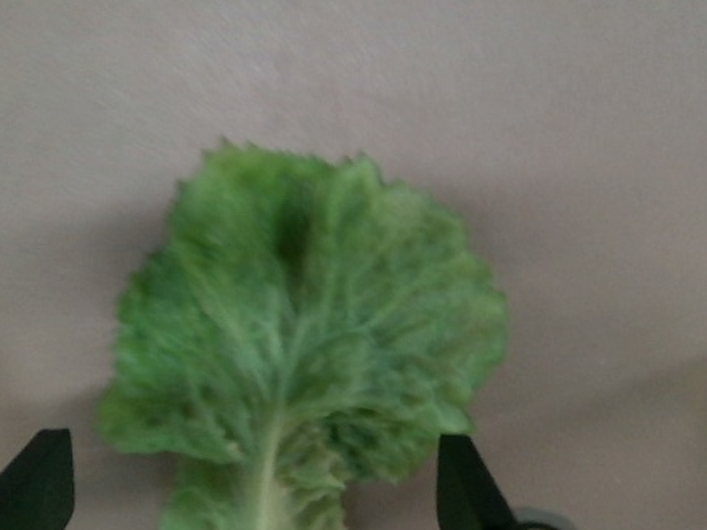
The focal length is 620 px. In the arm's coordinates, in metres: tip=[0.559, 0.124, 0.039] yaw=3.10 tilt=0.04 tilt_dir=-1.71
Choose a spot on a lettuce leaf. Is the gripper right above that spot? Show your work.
Lettuce leaf: at (299, 326)
Where the gripper would land: (264, 411)
Offset right in the image ~ 0.011 m
Offset up in the image ~ 0.025 m
Image right, in the arm's axes = (cos(yaw), sin(yaw)) = (cos(3.10), sin(3.10)) = (-0.999, 0.042)
Image up, in the arm's axes = (-sin(yaw), cos(yaw)) = (-0.042, -0.999)
Move = offset right * image right + offset up * image up = 0.011 * (-0.999, 0.042) + 0.025 * (-0.042, -0.999) = (-0.012, -0.025) m
Target = tip + move = (0.559, 0.124) + (-0.012, -0.025) = (0.547, 0.099) m
Distance to move = sqrt((-0.012)**2 + (-0.025)**2) = 0.028 m
Lined up (within 0.02 m)? 0.028 >= 0.02, so no
